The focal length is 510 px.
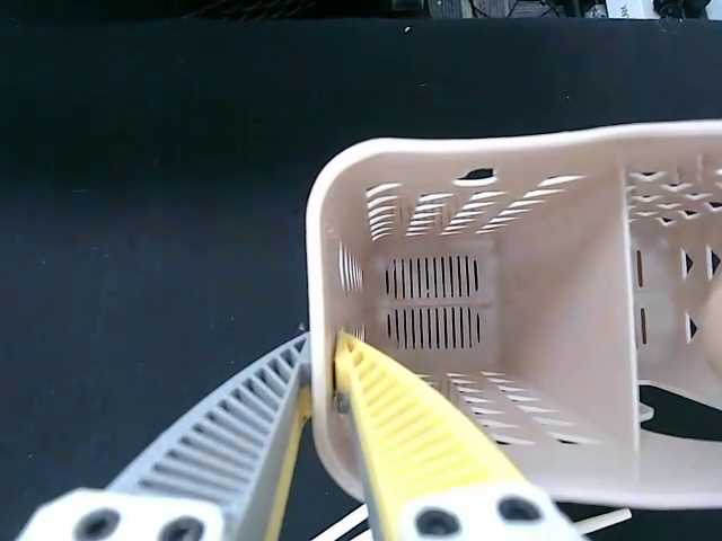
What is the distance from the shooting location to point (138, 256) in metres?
0.251

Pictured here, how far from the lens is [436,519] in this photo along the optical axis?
0.073 metres

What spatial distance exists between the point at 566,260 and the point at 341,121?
133mm

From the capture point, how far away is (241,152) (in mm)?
257

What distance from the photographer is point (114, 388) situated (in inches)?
9.51

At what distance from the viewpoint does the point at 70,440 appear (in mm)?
238

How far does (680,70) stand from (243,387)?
0.271m

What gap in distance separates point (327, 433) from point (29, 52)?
267mm

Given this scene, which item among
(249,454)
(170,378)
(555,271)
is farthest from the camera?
(170,378)

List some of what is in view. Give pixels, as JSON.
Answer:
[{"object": "basket", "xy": [340, 214]}]

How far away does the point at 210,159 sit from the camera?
0.844ft

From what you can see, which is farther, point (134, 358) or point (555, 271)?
point (134, 358)

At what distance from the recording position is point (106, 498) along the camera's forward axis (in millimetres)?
75

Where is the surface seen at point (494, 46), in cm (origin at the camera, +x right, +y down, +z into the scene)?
(7.4, -11.1, 26.2)

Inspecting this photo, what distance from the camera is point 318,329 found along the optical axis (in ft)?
0.389

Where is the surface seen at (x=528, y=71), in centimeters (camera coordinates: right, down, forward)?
(9.1, -9.8, 26.1)

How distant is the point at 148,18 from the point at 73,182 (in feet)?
0.308

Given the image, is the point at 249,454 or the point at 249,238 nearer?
the point at 249,454
